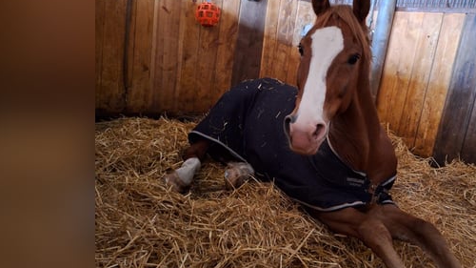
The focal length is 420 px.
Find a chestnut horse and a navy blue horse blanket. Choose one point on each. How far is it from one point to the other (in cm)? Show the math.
Chestnut horse: pixel (329, 150), depth ≈ 177.5 cm
Navy blue horse blanket: pixel (272, 153), depth ≈ 201.7 cm
Gap in the image plane ≈ 26.1 cm
Depth gap = 201.7 − 177.5 = 24.2 cm
Distance = √(gap in the image plane² + depth gap²) = √(26.1² + 24.2²) = 35.6 cm
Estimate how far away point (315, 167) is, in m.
1.79
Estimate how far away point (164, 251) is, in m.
1.54
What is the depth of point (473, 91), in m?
3.00
